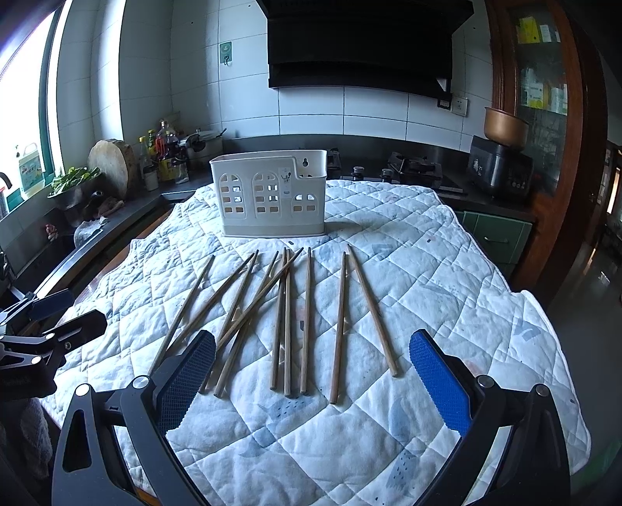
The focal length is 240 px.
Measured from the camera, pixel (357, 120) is 102.6 cm away.
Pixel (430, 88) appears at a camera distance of 81.0 cm.
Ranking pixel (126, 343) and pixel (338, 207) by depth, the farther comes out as pixel (338, 207).
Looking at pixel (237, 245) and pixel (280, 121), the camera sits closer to pixel (237, 245).
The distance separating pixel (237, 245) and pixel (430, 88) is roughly 114.9 cm.
